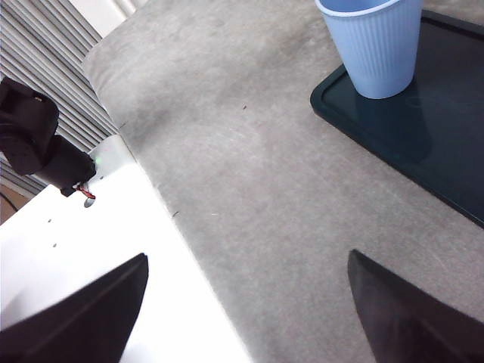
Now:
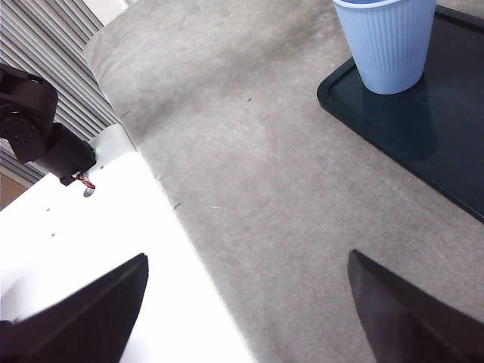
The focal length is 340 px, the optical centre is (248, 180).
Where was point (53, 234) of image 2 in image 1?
[54, 245]
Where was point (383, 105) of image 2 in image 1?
[376, 109]
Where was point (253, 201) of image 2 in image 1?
[250, 207]
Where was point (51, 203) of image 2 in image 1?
[51, 214]
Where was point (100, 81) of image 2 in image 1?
[99, 93]
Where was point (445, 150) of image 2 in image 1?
[436, 152]
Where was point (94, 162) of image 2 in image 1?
[94, 173]
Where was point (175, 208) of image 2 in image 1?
[174, 216]
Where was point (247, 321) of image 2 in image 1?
[246, 326]
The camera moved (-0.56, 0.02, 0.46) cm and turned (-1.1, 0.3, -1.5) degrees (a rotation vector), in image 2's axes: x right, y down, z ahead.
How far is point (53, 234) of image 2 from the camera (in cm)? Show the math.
In image 1: (54, 245)
Lens distortion: small
Without the rotation = (54, 245) rotated by (1.1, -0.3, 1.5) degrees = (51, 233)
Shift in x = 51 - 53 = -2 px, too small to triangulate
Depth: about 44.4 cm
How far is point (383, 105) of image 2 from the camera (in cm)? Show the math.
In image 1: (376, 109)
Lens distortion: small
Without the rotation = (376, 109) rotated by (1.1, -0.3, 1.5) degrees = (376, 106)
Shift in x = 376 - 383 = -7 px, too small to triangulate
Depth: about 33.3 cm
